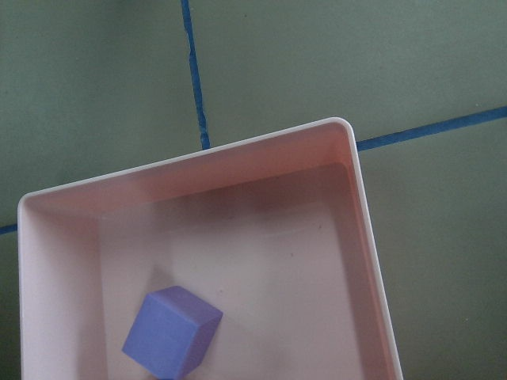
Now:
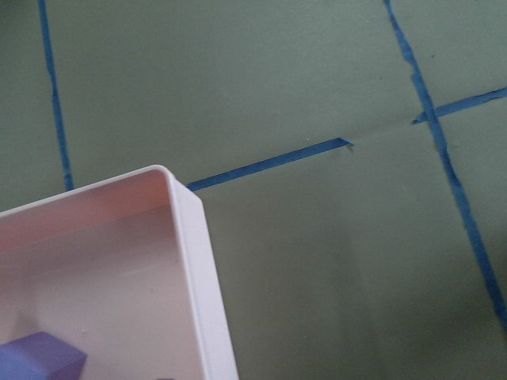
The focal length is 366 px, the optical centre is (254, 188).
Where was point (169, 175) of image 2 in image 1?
[350, 129]
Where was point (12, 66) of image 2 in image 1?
[149, 25]
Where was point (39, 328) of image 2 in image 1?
[174, 283]
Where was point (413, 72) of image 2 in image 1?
out of view
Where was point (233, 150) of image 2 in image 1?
[386, 113]
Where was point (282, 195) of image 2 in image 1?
[443, 165]
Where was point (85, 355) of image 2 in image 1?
[222, 313]
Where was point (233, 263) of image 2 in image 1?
[383, 233]
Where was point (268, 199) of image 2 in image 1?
[426, 167]
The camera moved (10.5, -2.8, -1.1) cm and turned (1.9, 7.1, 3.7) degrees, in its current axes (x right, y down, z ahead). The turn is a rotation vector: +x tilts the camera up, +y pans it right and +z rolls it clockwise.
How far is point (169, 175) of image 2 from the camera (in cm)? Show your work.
In image 1: (350, 129)
Lens distortion: small
Corrected for the turn = (350, 129) rotated by (-1.9, -7.1, -3.7) degrees = (299, 138)
Disparity in x = 299 − 169 = 130 px
Pixels from centre = 299 − 254 = 45 px
Depth = (focal length × move right − pixels from centre × move ahead) ÷ disparity = (366 × 10.5 − 45 × (-1.1)) ÷ 130 = (3843 − (-49.5)) ÷ 130 = 3892.5 ÷ 130 = 29.9 cm
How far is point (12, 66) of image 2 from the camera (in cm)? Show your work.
In image 1: (149, 25)
Lens distortion: small
Corrected for the turn = (149, 25) rotated by (-1.9, -7.1, -3.7) degrees = (89, 41)
Disparity in x = 89 − 12 = 77 px
Pixels from centre = 89 − 254 = -165 px
Depth = (focal length × move right − pixels from centre × move ahead) ÷ disparity = (366 × 10.5 − (-165) × (-1.1)) ÷ 77 = (3843 − 181.5) ÷ 77 = 3661.5 ÷ 77 = 47.6 cm
